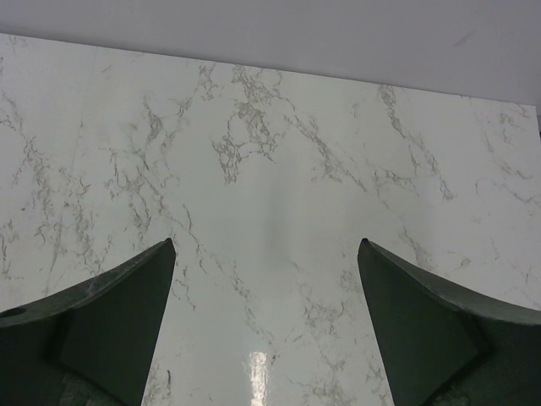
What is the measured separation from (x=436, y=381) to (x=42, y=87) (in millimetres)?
401

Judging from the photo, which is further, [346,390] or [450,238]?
[450,238]

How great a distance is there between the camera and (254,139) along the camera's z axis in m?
0.346

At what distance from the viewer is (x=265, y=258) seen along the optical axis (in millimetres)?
318

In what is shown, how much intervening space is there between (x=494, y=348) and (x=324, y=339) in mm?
266

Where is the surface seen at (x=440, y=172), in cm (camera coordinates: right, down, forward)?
(19.1, -3.4, 36.6)

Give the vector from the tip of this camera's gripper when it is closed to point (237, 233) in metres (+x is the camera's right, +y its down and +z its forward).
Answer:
(-0.029, 0.008, 0.171)

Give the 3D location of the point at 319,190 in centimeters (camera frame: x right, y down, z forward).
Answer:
(5.3, -1.3, 34.2)

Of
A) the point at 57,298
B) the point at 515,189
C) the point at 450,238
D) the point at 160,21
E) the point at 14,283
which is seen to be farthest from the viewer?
the point at 515,189

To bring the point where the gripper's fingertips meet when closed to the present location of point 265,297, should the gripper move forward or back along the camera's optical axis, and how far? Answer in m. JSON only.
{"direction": "forward", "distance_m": 0.160}

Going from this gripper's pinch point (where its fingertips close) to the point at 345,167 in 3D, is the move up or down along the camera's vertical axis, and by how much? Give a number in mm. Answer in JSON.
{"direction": "up", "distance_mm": 59}

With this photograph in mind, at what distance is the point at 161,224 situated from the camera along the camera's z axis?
12.32 inches

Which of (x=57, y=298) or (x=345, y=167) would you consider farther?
(x=345, y=167)

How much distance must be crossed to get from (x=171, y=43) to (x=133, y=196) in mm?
165

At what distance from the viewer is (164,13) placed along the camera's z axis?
305mm

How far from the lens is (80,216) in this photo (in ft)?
1.001

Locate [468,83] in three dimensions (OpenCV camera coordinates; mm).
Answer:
(228, -137, 373)

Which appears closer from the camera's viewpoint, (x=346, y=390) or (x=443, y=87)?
(x=346, y=390)

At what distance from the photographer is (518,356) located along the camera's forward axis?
55mm

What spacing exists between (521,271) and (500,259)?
0.084ft

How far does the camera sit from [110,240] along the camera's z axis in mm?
303

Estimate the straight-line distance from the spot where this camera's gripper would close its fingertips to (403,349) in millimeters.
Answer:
69

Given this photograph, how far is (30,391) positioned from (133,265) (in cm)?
5.3

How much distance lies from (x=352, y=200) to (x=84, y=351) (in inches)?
11.73

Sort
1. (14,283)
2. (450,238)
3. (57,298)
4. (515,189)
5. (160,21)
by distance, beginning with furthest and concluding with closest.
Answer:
(515,189) > (450,238) > (160,21) > (14,283) > (57,298)

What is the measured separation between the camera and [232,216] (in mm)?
324

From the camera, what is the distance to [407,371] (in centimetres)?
9.9
